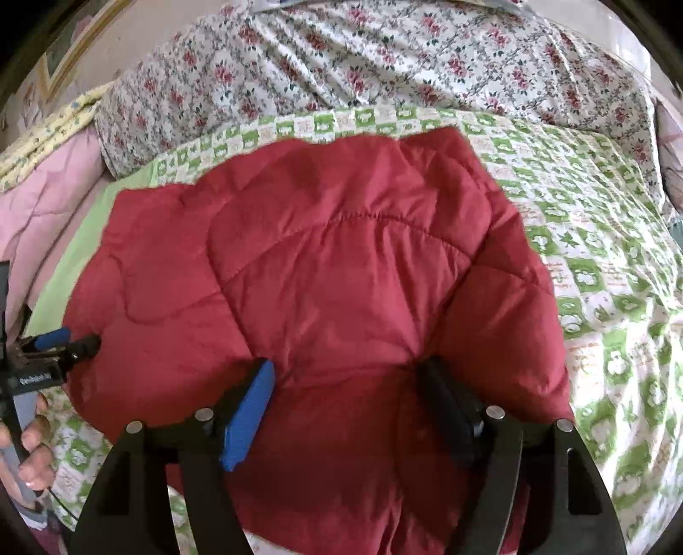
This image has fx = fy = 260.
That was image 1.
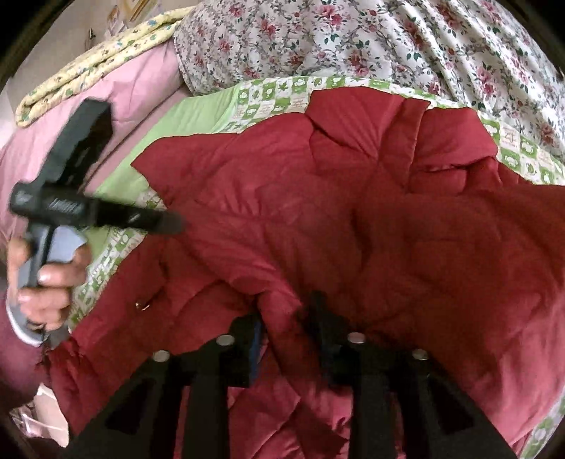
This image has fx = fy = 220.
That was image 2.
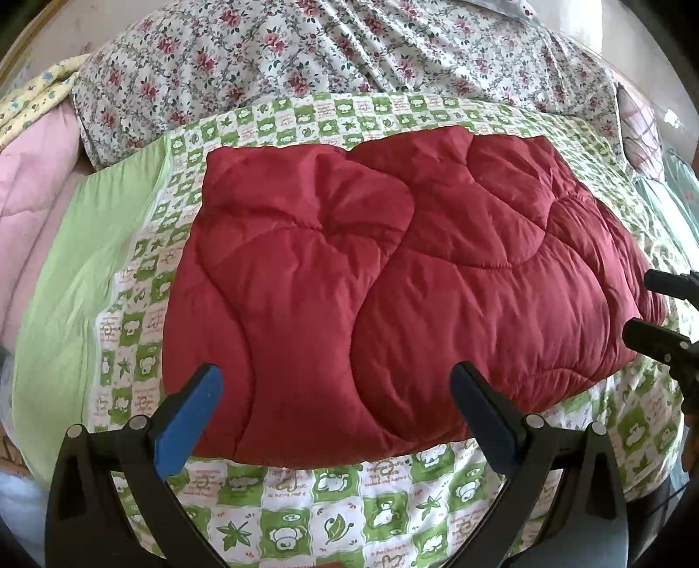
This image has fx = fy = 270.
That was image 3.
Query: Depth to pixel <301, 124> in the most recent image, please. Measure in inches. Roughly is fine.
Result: 18 in
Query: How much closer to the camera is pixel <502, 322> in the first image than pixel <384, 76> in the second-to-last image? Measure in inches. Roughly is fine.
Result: 7 in
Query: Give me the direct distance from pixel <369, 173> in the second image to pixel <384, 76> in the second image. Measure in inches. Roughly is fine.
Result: 9 in
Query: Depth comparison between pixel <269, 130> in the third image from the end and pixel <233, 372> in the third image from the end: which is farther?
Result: pixel <269, 130> in the third image from the end
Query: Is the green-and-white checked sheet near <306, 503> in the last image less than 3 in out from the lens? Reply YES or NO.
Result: NO
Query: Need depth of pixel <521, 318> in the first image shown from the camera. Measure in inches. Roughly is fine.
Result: 4 in
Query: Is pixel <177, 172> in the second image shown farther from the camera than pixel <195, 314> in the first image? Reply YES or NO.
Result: YES
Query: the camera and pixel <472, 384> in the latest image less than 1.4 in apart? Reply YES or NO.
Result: NO
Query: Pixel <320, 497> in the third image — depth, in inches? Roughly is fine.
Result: 6 in
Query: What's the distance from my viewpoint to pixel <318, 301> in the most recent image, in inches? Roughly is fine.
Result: 6 in
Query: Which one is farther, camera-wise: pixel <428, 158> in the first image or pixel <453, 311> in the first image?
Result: pixel <428, 158> in the first image
